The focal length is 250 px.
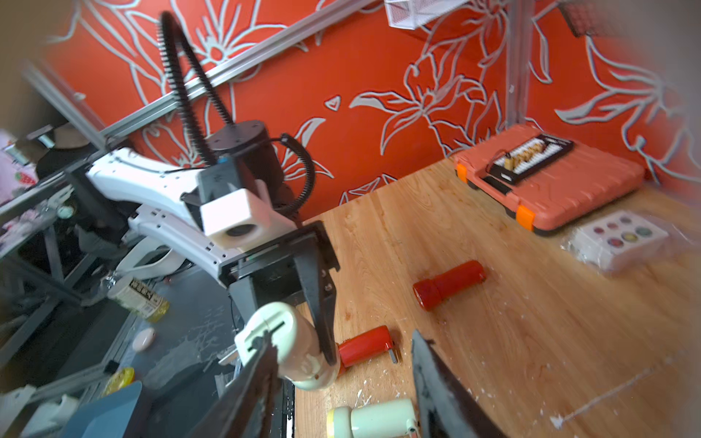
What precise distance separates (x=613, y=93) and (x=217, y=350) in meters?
0.967

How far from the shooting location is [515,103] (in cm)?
71.1

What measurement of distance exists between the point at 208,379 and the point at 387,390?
376 millimetres

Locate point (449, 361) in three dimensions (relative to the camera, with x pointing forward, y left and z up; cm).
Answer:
(37.2, -16.2, -21.0)

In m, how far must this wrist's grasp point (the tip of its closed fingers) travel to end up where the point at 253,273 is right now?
0.124

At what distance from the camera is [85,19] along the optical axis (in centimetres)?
49.2

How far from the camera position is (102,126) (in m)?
0.594

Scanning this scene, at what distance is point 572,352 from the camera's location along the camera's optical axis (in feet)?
1.075

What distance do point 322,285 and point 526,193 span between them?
1.515 ft

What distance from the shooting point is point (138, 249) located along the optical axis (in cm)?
89.5

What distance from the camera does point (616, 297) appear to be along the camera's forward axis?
35.1cm

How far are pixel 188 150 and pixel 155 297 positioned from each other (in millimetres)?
406

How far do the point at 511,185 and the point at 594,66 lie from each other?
29.3 cm

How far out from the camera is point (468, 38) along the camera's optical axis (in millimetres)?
620

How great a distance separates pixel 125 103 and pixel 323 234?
66.6 cm

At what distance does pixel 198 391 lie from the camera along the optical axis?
497mm

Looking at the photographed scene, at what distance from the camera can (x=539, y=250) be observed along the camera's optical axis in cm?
43.8

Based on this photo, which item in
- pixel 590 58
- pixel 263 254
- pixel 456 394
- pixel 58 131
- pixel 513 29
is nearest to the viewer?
pixel 456 394

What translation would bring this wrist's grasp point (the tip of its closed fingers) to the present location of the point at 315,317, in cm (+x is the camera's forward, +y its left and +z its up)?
(7.7, 2.0, -1.7)

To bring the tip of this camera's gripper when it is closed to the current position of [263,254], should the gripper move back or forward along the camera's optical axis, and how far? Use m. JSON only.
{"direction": "forward", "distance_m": 0.108}

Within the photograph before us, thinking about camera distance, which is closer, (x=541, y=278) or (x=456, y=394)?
(x=456, y=394)

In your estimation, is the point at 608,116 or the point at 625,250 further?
the point at 608,116

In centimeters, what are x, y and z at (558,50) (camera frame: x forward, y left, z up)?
(56.3, -49.6, 35.0)

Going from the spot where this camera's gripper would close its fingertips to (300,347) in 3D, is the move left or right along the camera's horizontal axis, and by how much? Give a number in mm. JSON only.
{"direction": "left", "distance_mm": 23}

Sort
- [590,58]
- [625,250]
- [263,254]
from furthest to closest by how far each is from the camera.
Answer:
[590,58], [625,250], [263,254]

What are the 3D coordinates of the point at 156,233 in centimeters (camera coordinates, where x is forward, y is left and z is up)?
(41.2, 31.3, -3.2)

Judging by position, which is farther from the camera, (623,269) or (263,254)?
(623,269)
